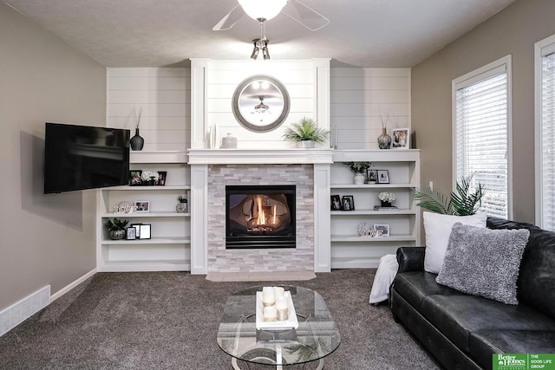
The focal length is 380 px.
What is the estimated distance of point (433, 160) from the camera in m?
4.50

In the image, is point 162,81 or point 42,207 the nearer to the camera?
point 42,207

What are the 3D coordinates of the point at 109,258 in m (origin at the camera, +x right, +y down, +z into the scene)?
(-2.21, 0.97, 5.02)

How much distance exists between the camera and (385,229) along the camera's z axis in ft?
16.7

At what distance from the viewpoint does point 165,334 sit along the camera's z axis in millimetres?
2959

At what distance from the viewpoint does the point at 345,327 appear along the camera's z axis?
305cm

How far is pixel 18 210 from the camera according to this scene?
3.22 meters

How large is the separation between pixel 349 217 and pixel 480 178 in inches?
73.2

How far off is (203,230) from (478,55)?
137 inches

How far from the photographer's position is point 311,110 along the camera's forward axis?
4.82 m

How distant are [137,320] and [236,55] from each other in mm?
3069

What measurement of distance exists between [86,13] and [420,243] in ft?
14.4

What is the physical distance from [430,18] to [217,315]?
10.7 feet

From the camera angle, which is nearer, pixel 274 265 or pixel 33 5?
pixel 33 5

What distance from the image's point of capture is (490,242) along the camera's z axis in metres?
2.50

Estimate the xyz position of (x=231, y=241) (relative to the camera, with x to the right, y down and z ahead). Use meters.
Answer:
(-0.58, 0.71, 4.78)

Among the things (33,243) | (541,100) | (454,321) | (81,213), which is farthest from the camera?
(81,213)

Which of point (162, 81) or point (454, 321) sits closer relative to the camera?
point (454, 321)

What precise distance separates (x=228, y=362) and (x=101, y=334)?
45.4 inches

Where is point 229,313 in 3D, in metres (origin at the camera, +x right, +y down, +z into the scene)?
(-0.30, 0.80, 2.38)

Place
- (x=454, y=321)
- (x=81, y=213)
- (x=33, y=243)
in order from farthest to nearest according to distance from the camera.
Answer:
1. (x=81, y=213)
2. (x=33, y=243)
3. (x=454, y=321)

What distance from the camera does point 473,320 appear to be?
6.95ft

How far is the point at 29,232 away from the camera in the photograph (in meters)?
3.36
